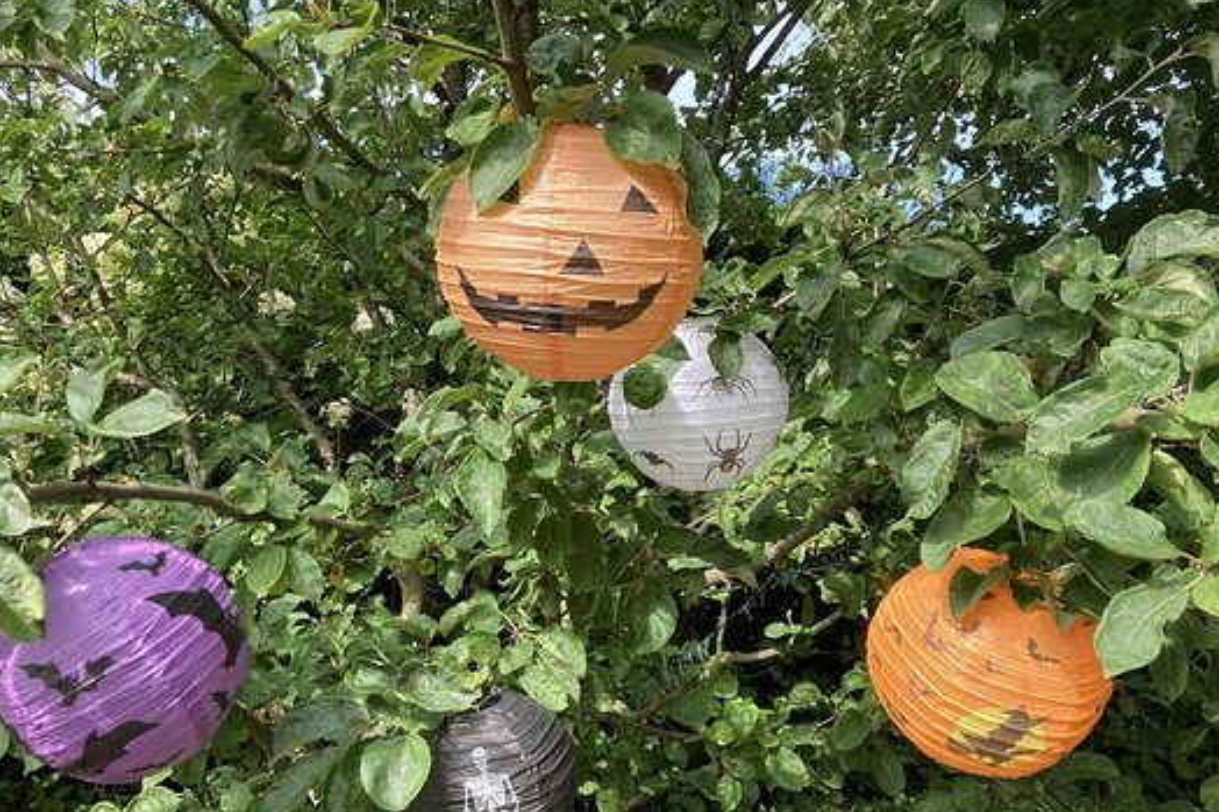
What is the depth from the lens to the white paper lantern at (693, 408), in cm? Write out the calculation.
Opposite edges: (606, 405), (788, 405)
Real span across the view ~ 23.0 cm
Apparent span = 788 - 606 = 182 px
Focal length ~ 990 px
Depth = focal length * real span / apparent span = 990 * 23.0 / 182 = 125.1 cm
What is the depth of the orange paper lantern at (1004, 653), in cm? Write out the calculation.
Opposite edges: (882, 597), (1082, 742)
Real span across the view ~ 26.1 cm
Apparent span = sqrt((1082 - 882)**2 + (742 - 597)**2) = 247 px
Depth = focal length * real span / apparent span = 990 * 26.1 / 247 = 104.6 cm
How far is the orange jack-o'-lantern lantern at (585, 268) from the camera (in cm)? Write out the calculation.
Opposite edges: (435, 251), (703, 251)
Real span across the view ~ 24.1 cm
Apparent span = 703 - 435 = 268 px
Depth = focal length * real span / apparent span = 990 * 24.1 / 268 = 89.0 cm
